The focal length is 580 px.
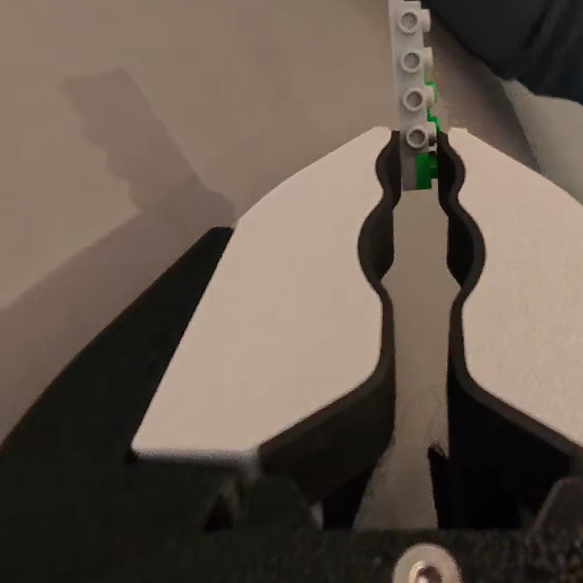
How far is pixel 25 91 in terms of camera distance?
122 mm

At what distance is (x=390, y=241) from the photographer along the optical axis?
0.337 ft

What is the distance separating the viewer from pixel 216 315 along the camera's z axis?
86mm

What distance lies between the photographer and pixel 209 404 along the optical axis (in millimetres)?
76

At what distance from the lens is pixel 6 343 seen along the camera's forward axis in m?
0.111

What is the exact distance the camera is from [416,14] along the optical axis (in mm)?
110

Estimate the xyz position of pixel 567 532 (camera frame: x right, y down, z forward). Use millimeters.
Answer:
(27, 22, 56)

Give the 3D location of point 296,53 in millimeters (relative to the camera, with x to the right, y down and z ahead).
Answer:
(2, -83, 192)

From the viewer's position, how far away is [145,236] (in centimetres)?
13.3

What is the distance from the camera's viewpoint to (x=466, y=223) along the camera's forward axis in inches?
3.68

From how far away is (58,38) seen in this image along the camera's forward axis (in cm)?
13.0
